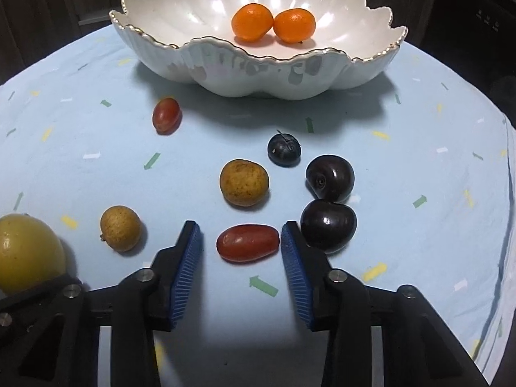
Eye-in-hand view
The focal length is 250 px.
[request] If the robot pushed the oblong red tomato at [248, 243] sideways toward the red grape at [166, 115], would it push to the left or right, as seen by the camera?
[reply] Left.
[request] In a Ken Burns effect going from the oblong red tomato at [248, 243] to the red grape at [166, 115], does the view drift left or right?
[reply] Left.
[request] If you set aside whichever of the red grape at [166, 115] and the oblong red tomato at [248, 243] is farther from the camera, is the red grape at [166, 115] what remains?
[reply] No.
